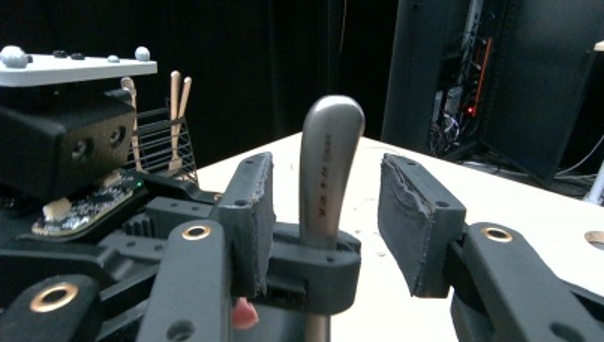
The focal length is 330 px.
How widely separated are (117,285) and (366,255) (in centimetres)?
32.9

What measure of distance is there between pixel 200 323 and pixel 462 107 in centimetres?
210.8

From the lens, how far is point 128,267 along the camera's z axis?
0.10m

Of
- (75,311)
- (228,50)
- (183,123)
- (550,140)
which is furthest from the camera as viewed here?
(550,140)

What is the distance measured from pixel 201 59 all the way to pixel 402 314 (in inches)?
44.91

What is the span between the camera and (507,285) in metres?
0.05

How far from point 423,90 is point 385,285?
4.510 ft

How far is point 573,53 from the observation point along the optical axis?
1.28 m

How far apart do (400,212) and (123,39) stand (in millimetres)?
1155

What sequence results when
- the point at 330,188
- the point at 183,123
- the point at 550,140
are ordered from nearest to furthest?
the point at 330,188 < the point at 183,123 < the point at 550,140

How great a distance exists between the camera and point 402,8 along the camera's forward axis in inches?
52.55

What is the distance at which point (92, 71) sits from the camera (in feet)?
0.37

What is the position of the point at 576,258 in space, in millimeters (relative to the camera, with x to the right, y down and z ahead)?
(300, 96, 355)

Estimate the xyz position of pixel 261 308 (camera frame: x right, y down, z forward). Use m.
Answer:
(-0.037, 0.126, 0.298)

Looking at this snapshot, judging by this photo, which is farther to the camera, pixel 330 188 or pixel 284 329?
pixel 284 329

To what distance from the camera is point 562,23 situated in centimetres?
132.6

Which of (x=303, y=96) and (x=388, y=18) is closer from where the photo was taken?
(x=388, y=18)

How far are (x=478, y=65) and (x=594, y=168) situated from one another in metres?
0.77

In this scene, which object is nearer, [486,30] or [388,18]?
[388,18]

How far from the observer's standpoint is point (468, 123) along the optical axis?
1.90 m

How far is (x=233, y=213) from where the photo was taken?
0.231 ft

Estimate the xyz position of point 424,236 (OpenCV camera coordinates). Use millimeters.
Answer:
(29, 15, 76)

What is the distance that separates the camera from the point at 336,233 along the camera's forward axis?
116mm
